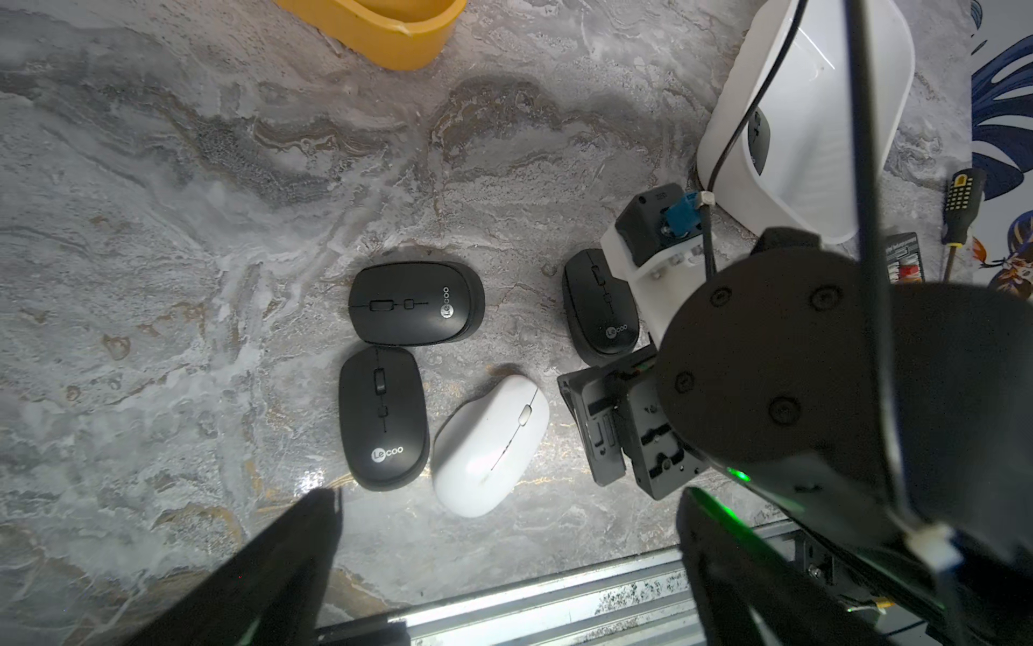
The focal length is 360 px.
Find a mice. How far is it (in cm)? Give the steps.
Pixel: (414, 303)
Endpoints: (348, 304), (484, 302)
Apparent size = √((484 - 348)² + (304 - 302)²) = 136 px
Physical size ≈ 9.6 cm
Depth = focal length · physical size / apparent size = 360 · 9.6 / 136 = 25.4 cm
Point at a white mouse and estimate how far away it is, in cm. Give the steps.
Pixel: (486, 445)
Endpoints: (450, 418), (525, 468)
Apparent size = √((525 - 450)² + (468 - 418)²) = 90 px
Physical size ≈ 6.8 cm
Depth = focal length · physical size / apparent size = 360 · 6.8 / 90 = 27.2 cm
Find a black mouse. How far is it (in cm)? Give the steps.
Pixel: (385, 434)
Endpoints: (340, 424), (425, 412)
Apparent size = √((425 - 340)² + (424 - 412)²) = 86 px
Physical size ≈ 5.7 cm
Depth = focal length · physical size / apparent size = 360 · 5.7 / 86 = 23.9 cm
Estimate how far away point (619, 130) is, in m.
0.34
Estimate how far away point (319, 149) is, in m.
0.26
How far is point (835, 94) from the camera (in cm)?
37.7
